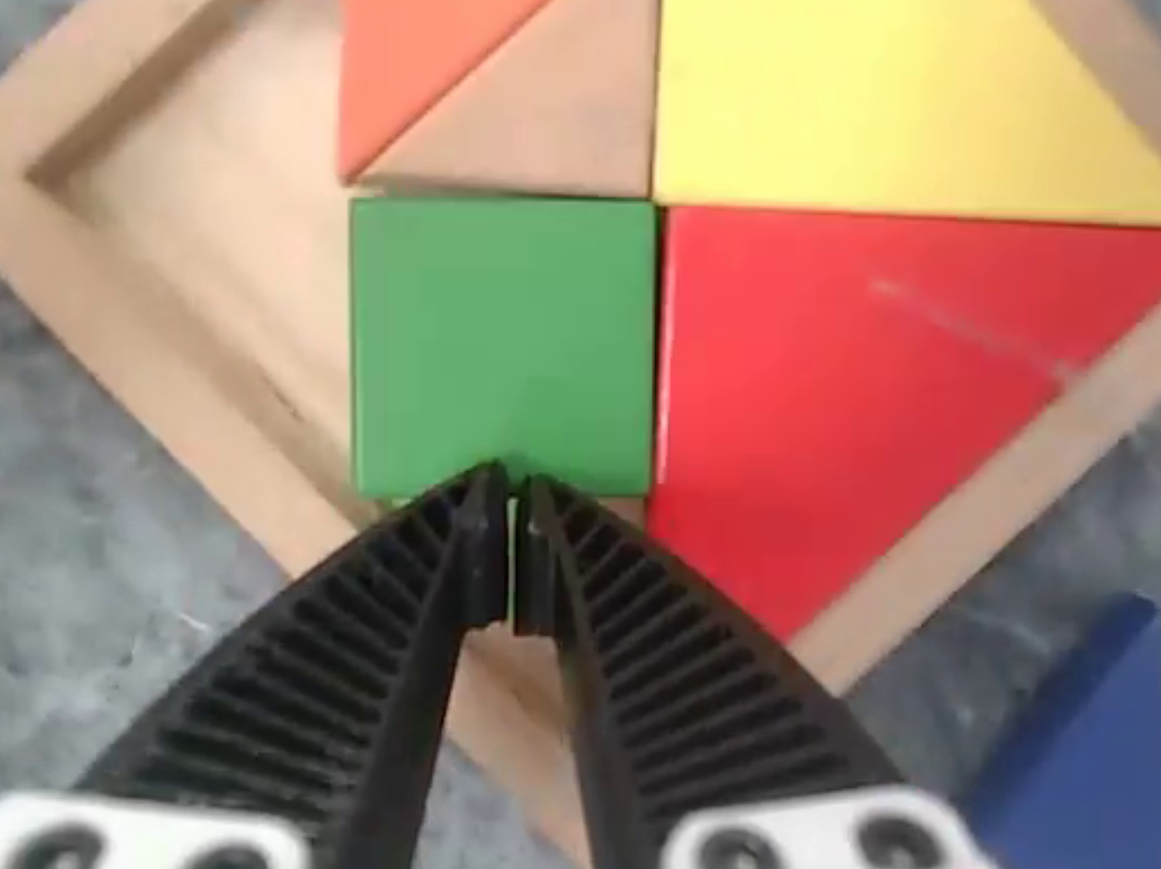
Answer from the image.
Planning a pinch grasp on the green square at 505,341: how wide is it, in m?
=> I'd estimate 0.037 m.
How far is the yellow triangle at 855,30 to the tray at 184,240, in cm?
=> I get 8.7 cm.
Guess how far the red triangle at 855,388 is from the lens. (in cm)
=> That's 12.5 cm.
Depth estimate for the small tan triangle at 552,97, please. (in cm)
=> That's 12.2 cm.
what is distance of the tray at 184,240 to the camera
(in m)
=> It's roughly 0.129 m from the lens.
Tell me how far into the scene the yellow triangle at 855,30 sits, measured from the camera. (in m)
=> 0.122 m.
